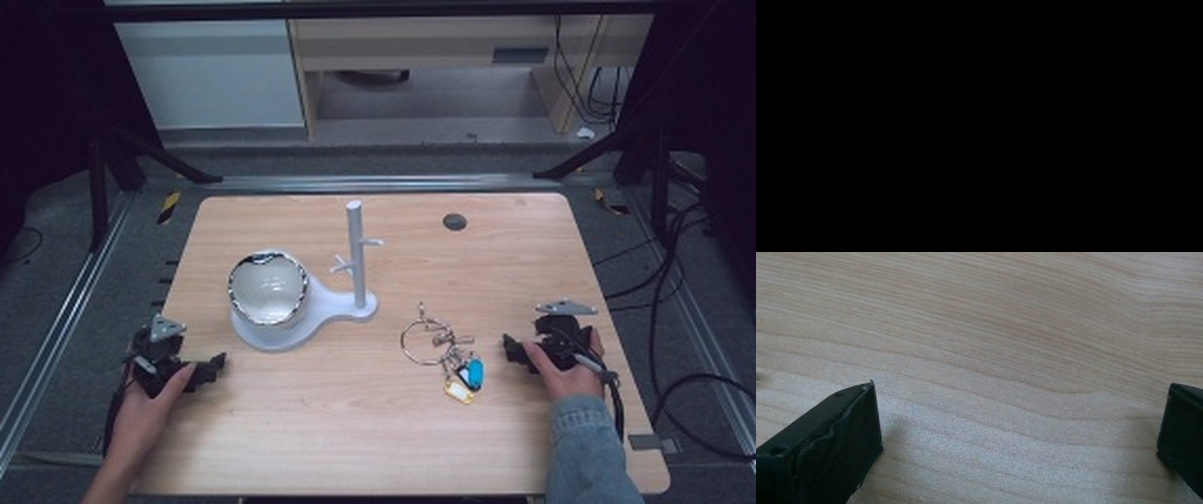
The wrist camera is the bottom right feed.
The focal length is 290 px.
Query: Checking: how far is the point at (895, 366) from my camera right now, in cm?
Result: Approximately 11.3 cm.
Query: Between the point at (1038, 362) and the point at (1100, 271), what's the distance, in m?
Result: Approximately 0.059 m.
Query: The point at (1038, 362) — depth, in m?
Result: Approximately 0.112 m.
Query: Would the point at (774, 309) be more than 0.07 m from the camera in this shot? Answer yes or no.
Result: Yes.
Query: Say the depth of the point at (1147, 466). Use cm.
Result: Approximately 9.4 cm.
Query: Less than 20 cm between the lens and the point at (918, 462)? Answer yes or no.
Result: Yes.
